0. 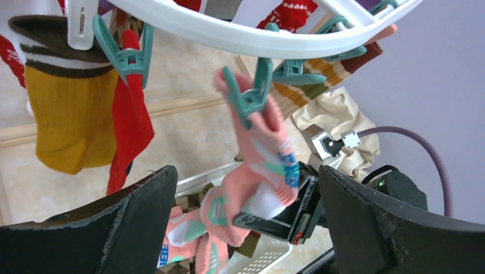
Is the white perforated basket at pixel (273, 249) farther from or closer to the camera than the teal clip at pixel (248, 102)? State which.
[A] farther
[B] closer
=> A
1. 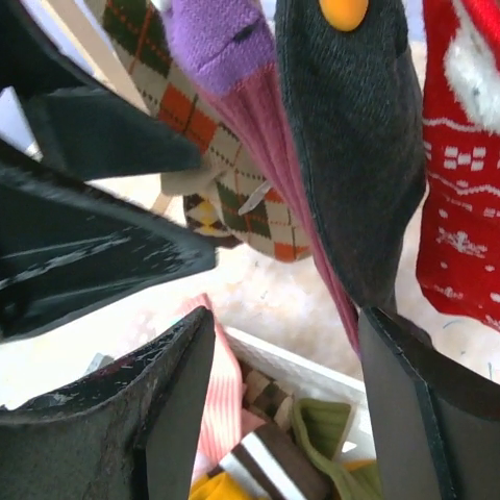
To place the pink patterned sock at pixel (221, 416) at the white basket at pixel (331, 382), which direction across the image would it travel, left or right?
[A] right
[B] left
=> A
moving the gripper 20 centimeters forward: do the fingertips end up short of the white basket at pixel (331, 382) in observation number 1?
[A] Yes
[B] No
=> B
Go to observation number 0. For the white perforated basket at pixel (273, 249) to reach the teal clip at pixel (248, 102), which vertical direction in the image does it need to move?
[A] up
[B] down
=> A
